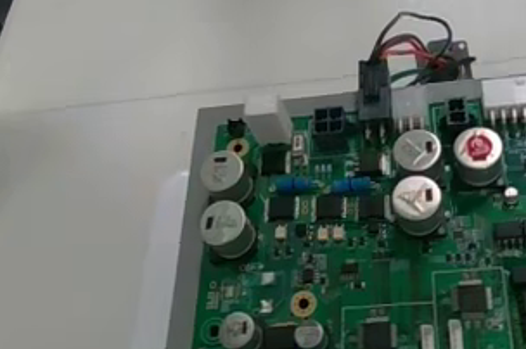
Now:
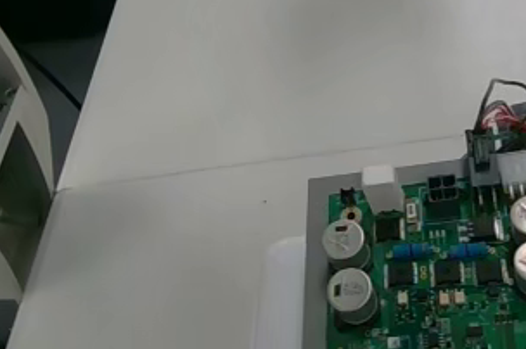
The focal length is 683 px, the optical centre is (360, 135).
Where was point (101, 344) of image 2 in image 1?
[4, 277]
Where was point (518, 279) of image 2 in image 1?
[396, 215]
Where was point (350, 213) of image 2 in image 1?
[237, 145]
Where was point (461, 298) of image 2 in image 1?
[340, 233]
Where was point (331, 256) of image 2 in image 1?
[208, 188]
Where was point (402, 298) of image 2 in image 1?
[280, 232]
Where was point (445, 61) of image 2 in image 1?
out of view
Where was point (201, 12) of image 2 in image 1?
out of view
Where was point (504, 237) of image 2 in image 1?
[390, 173]
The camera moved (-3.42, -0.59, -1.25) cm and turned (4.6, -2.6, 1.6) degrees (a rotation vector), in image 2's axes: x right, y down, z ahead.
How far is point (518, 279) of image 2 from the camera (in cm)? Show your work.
In image 1: (396, 215)
Lens distortion: small
Without the rotation = (396, 215) rotated by (-4.6, 2.6, -1.6) degrees = (431, 270)
Disparity in x = 431 - 518 = -87 px
Pixels from centre = 431 - 360 = 71 px
Depth = (focal length * move right - pixels from centre * move ahead) / disparity = (683 * (-3.42) - 71 * (-1.25)) / (-87) = (-2335.86 - (-88.75)) / (-87) = -2247.11 / (-87) = 25.8 cm
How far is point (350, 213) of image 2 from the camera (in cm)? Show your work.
In image 1: (237, 145)
Lens distortion: small
Without the rotation = (237, 145) rotated by (-4.6, 2.6, -1.6) degrees = (269, 203)
Disparity in x = 269 - 350 = -81 px
Pixels from centre = 269 - 360 = -91 px
Depth = (focal length * move right - pixels from centre * move ahead) / disparity = (683 * (-3.42) - (-91) * (-1.25)) / (-81) = (-2335.86 - 113.75) / (-81) = -2449.61 / (-81) = 30.2 cm
